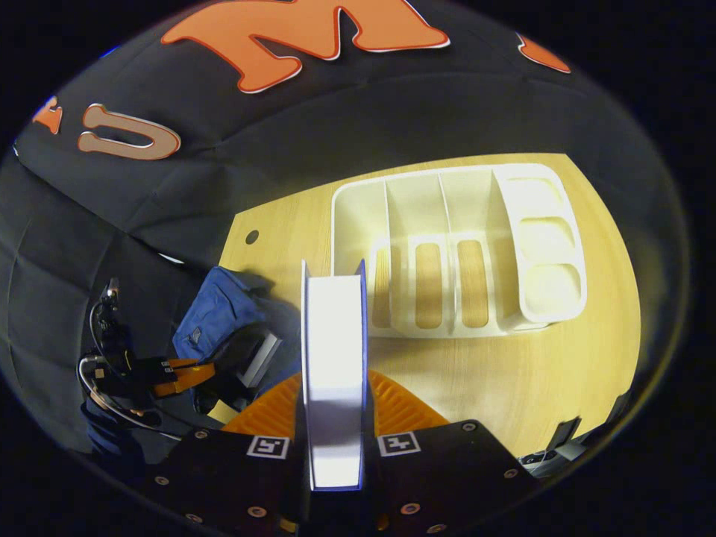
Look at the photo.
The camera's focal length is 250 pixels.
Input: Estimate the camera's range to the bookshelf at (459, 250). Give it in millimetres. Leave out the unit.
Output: 430
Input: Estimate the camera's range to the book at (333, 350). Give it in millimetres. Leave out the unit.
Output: 123
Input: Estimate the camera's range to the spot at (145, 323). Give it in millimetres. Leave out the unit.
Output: 678
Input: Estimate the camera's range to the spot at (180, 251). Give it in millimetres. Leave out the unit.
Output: 811
